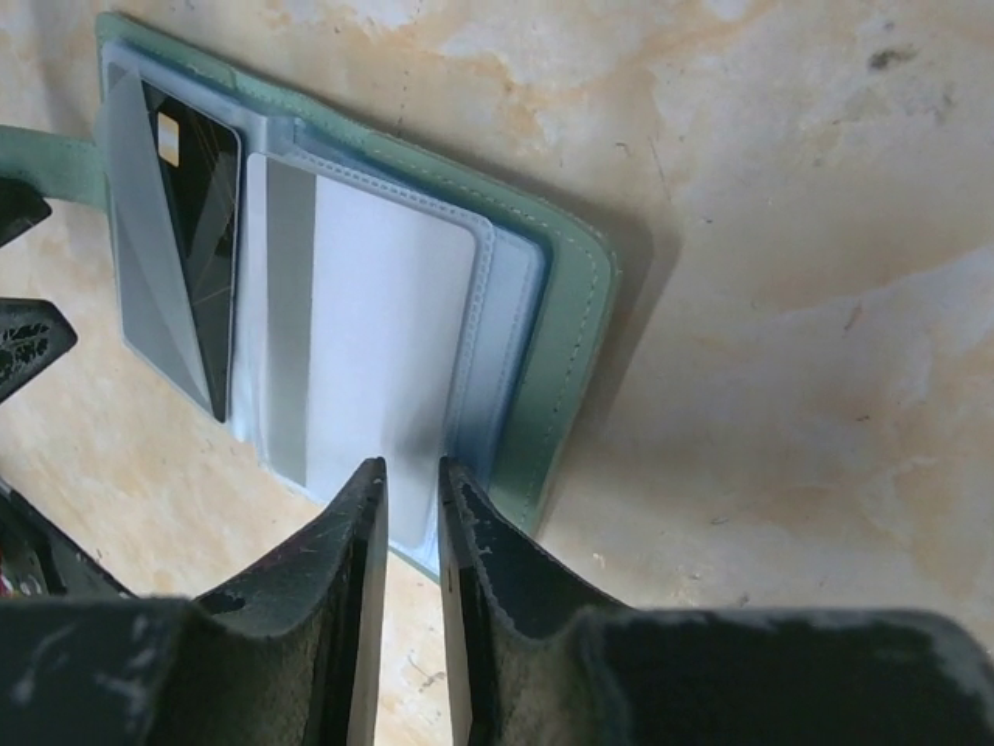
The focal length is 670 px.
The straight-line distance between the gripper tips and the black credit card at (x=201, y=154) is 9 centimeters.
